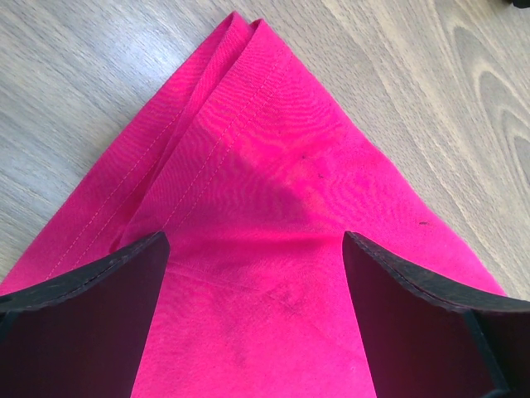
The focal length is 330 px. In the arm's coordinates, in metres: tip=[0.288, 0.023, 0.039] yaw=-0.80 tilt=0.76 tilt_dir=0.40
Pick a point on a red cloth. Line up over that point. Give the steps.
Red cloth: pixel (242, 161)
Going straight down, the gripper lands at: (240, 224)
Gap right in the picture ≈ 0.000 m
Gap up in the picture ≈ 0.035 m
Picture right, in the arm's axes = (cos(yaw), sin(yaw)) = (cos(-0.80), sin(-0.80)) = (0.697, -0.717)
Picture up, in the arm's axes = (-sin(yaw), cos(yaw)) = (0.717, 0.697)
Move = gap right * picture right + gap up * picture up = 0.000 * (0.697, -0.717) + 0.035 * (0.717, 0.697) = (0.025, 0.024) m
New position = tip + move = (0.288, 0.023) + (0.025, 0.024) = (0.313, 0.047) m
Distance to move = sqrt(0.025^2 + 0.024^2) = 0.035 m
Lined up already (within 0.02 m)? 0.035 >= 0.02, so no
